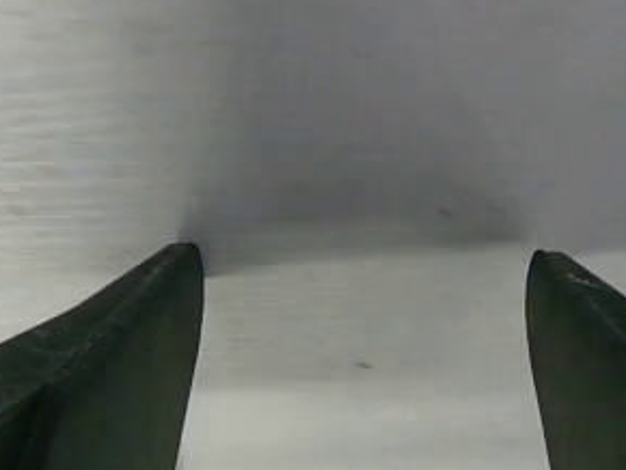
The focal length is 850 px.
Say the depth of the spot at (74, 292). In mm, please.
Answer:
Approx. 158 mm.
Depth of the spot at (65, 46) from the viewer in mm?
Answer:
Approx. 125 mm.
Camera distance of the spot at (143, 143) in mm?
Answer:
Approx. 136 mm.
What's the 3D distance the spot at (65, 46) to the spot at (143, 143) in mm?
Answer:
Approx. 20 mm.
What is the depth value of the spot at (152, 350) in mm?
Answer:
Approx. 121 mm.
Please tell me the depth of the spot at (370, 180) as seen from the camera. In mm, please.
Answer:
Approx. 142 mm.
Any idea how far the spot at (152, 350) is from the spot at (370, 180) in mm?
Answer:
Approx. 45 mm.
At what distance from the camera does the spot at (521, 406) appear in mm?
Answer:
Approx. 183 mm.
